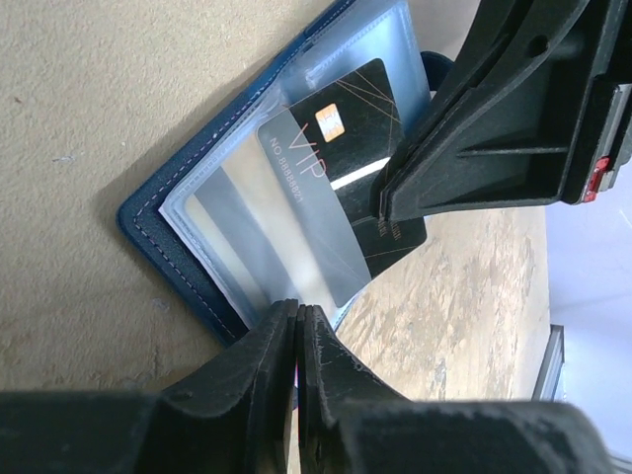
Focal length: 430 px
How far apart sideways are the gripper tips and the card holder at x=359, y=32, and in what direction? [inches]
Right 0.9 inches.
how far is the black card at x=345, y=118 away from the gripper tips
[inches]
2.8 inches.
Would the gripper still be short of the card holder after advancing 1 inch in the direction it points? Reply YES or NO.
YES.
